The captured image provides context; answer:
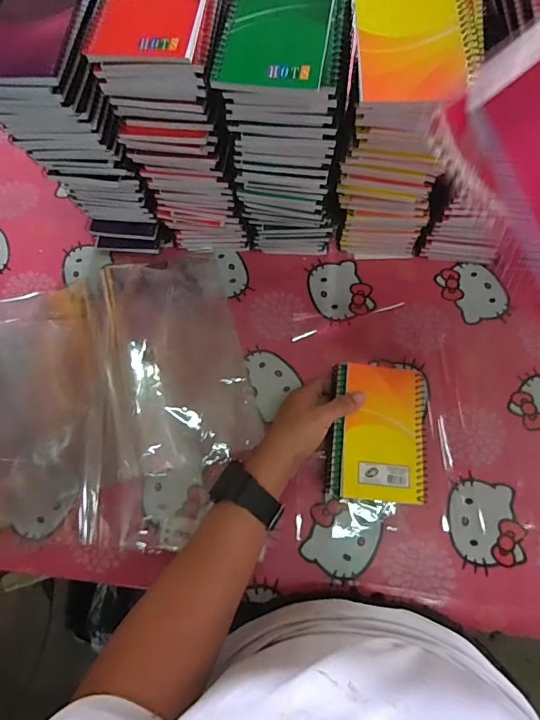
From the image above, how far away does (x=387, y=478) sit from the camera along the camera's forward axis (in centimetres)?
42.1

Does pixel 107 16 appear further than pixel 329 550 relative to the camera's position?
No

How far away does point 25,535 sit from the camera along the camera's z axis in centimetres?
46.9

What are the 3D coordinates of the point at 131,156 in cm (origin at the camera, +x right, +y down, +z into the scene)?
(-13.7, -20.3, 41.4)

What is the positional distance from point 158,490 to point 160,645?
0.545 feet

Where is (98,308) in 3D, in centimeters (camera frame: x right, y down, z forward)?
(-20.9, -6.5, 52.8)

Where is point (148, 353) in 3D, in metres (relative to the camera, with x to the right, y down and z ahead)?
(-0.141, -0.010, 0.507)

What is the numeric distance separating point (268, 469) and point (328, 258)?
11.04 inches

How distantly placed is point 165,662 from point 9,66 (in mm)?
488

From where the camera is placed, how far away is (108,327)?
0.519 m

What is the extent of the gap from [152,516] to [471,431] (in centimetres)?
35.3

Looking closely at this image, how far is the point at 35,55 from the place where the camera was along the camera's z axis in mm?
365

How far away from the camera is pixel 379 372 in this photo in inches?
17.71

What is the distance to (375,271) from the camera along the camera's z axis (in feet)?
1.724

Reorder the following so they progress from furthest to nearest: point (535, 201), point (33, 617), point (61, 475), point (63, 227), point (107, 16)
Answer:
1. point (33, 617)
2. point (63, 227)
3. point (61, 475)
4. point (107, 16)
5. point (535, 201)

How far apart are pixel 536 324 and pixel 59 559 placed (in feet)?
1.913

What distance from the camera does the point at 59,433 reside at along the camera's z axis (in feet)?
1.604

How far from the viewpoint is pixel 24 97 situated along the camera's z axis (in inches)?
13.77

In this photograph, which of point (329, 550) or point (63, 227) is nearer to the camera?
point (329, 550)

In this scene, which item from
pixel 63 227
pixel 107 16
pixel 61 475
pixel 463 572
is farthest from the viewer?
pixel 63 227

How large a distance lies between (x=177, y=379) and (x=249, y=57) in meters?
0.328

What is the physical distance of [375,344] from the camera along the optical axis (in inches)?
19.80
